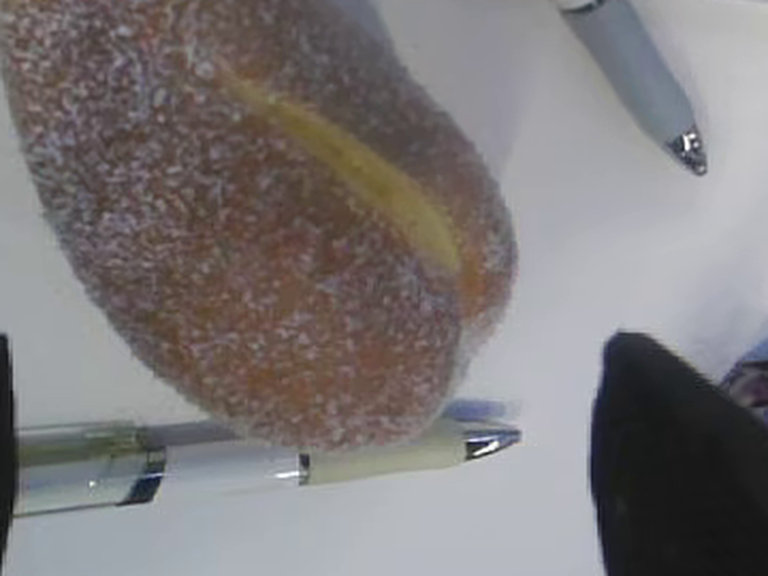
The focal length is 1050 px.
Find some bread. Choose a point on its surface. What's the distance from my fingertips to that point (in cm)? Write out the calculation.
Where the fingertips would meet: pixel (307, 410), depth ≈ 12.0 cm
Bread: pixel (269, 210), depth ≈ 14.2 cm
Ahead = object depth - fingertip depth = 14.2 - 12.0 = 2.2 cm
Right of the fingertips ≈ -0.5 cm
Down from the fingertips ≈ -2.1 cm
Total distance = sqrt(ahead^2 + right^2 + down^2) = sqrt(2.2^2 + (-0.5)^2 + (-2.1)^2) = 3.1 cm
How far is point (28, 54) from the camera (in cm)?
14.6
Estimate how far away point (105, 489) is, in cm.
22.2
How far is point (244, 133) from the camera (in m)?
0.142
